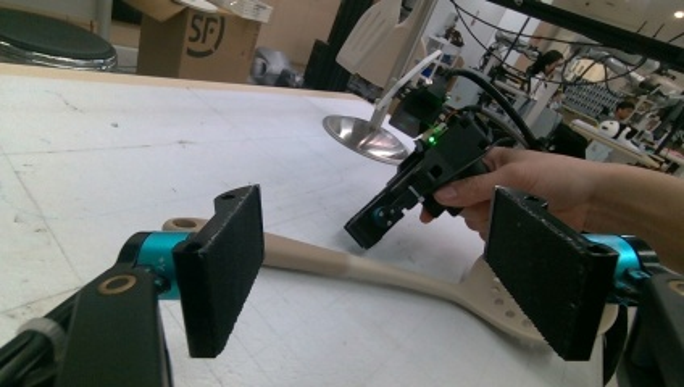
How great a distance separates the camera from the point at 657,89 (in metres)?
3.32

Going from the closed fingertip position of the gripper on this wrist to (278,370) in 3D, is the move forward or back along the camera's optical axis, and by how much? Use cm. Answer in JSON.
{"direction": "forward", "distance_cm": 6.2}

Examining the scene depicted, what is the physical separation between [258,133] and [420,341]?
0.934ft

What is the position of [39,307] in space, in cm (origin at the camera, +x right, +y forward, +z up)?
(-13.7, 15.7, -5.2)

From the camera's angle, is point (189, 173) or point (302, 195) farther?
point (302, 195)

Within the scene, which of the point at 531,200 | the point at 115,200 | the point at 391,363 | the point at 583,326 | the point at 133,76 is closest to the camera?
the point at 583,326

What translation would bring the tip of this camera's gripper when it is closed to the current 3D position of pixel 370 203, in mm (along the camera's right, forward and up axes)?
(12, 162, -1)

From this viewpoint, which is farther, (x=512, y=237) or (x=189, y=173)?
(x=189, y=173)

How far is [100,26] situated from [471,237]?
1930mm

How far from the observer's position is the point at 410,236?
1.121 ft

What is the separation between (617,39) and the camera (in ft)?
3.00

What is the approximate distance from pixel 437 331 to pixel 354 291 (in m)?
0.07

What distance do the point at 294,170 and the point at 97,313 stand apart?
312mm

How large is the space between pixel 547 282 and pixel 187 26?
1793mm

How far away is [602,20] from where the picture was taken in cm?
92.5

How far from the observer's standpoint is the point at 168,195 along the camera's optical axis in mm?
254

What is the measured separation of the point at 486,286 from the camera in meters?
0.29

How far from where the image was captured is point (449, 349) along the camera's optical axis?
234 millimetres

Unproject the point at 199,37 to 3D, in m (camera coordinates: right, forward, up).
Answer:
(-0.663, 1.614, 0.720)

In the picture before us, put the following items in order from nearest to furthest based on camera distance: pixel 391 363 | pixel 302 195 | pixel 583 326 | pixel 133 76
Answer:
pixel 583 326 → pixel 391 363 → pixel 302 195 → pixel 133 76

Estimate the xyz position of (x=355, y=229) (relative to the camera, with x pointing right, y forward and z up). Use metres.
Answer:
(0.010, 0.267, -0.028)

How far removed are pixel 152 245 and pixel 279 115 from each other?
1.396 ft

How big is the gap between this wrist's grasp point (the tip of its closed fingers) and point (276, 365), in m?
0.11

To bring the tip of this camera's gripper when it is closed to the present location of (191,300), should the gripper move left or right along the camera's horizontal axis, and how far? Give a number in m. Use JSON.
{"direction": "left", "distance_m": 0.038}

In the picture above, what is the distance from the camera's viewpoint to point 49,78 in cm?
32.8

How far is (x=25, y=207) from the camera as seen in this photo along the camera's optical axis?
19.8cm

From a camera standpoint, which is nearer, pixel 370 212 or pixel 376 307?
pixel 376 307
